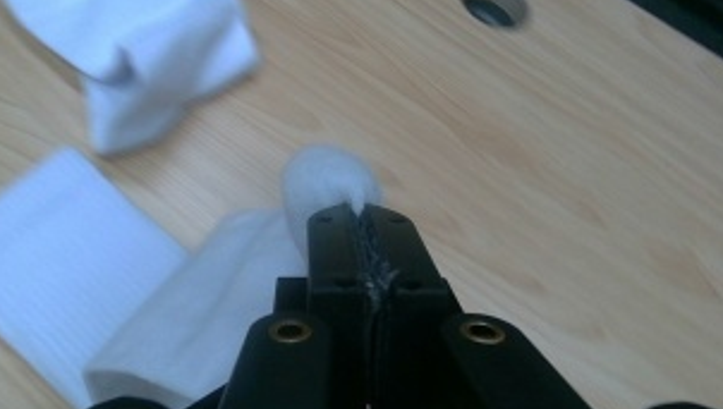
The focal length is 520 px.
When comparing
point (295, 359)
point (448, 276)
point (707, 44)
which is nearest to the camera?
point (295, 359)

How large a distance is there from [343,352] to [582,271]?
0.728 ft

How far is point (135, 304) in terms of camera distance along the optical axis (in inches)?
7.77

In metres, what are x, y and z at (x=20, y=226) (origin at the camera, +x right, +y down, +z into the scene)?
(-0.139, 0.009, 0.197)

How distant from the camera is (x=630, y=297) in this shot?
0.271 meters

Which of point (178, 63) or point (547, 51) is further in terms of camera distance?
point (547, 51)

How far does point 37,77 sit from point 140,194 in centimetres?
8.1

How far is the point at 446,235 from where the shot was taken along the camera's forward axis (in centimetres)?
25.8

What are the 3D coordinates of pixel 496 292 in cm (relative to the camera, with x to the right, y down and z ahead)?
(6.2, 4.2, 25.0)

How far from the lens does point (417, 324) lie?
7.9 cm

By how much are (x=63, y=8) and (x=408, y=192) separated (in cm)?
19.2

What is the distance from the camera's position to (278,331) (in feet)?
0.236

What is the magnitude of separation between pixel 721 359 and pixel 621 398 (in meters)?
0.065

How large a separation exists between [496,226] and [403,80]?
0.097 metres

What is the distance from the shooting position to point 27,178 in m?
0.208

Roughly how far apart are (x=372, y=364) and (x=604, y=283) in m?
0.224

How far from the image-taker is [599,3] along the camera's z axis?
0.389 m

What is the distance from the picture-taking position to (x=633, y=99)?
13.68 inches

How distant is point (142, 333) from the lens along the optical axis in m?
0.181

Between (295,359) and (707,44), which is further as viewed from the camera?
(707,44)

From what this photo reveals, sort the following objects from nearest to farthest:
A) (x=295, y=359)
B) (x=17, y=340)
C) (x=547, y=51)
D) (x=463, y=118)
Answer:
(x=295, y=359), (x=17, y=340), (x=463, y=118), (x=547, y=51)

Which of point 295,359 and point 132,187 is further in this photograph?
point 132,187

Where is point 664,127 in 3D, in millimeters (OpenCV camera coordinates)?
(184, -46, 342)
